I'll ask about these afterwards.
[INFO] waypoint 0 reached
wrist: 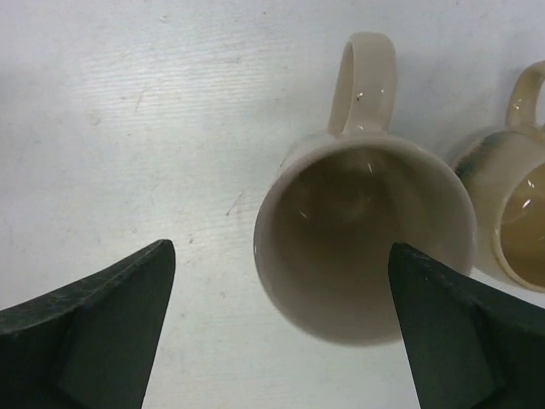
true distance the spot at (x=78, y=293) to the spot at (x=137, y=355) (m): 0.031
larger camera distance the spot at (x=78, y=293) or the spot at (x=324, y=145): spot at (x=324, y=145)
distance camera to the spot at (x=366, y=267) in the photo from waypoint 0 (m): 0.219
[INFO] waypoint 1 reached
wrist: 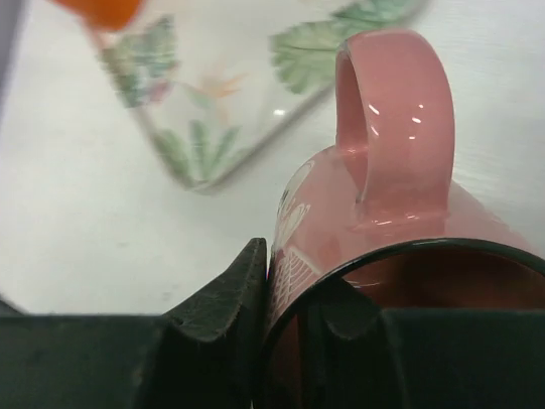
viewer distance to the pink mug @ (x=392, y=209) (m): 0.083
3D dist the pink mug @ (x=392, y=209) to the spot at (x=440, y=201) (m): 0.010
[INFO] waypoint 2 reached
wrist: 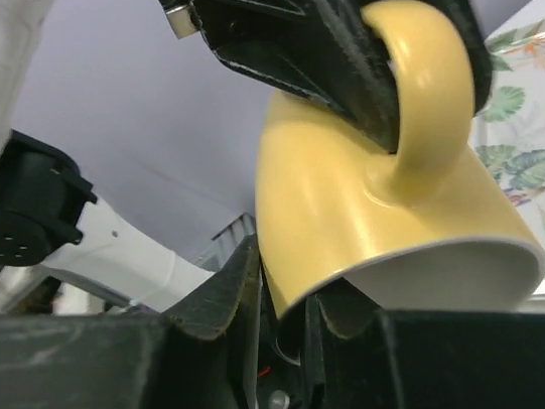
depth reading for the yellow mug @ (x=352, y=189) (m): 0.102
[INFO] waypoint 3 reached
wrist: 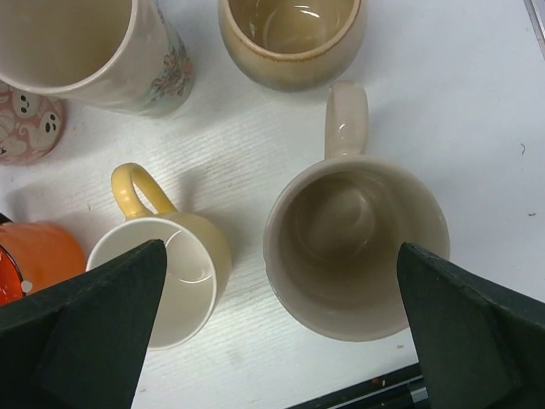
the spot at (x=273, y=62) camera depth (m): 0.245
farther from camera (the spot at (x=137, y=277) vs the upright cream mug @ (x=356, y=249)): upright cream mug @ (x=356, y=249)
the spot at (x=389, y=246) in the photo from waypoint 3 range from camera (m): 0.291
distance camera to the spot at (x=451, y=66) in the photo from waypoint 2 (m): 0.079
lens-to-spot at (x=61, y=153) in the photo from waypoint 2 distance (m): 0.365
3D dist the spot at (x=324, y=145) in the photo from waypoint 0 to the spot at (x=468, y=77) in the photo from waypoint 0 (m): 0.179
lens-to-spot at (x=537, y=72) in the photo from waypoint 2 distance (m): 0.545
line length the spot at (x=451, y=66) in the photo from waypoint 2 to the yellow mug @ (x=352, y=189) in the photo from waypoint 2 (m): 0.037
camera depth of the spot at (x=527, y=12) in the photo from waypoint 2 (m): 0.626
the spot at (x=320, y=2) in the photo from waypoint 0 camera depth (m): 0.263
